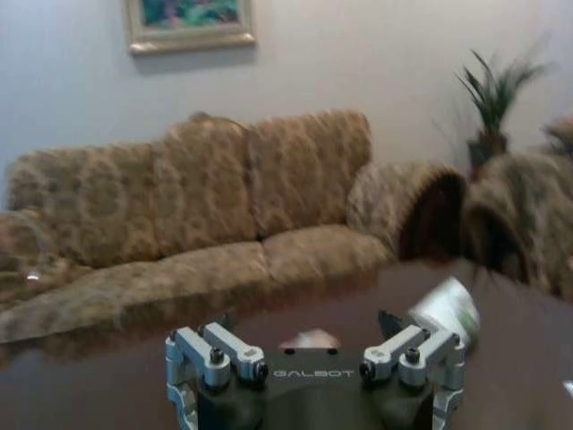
What depth would a depth sensor at the camera report for the spot at (125, 297), in centimetres? No need to be exact. Return JSON.
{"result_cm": 107}
distance camera the white wad at (444, 308)
(in centimetres) No need to be exact. Return JSON.
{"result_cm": 47}
In terms of distance to the camera, which is greater: the spot at (221, 281) or the spot at (26, 50)? Return JSON.
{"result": "spot at (26, 50)"}
Check the photo: how much farther is the spot at (519, 22) than the spot at (103, 379), in centimetres? No need to be exact. Return JSON.
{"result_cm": 172}
From the camera, how far is the spot at (380, 60), in centimetres? No need to be exact. Return JSON.
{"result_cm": 207}
Taking depth into account, what's the distance between the white wad at (444, 308) and the spot at (519, 22), in centimetres? No need to be exact. Return JSON.
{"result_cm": 260}
How far is the spot at (393, 32) from where the picture was taken, in centimetres? No need to be exact. Return JSON.
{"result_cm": 206}
dist the spot at (380, 60) to the spot at (393, 32), in centimetres? No need to be exact. Return JSON.
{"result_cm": 18}
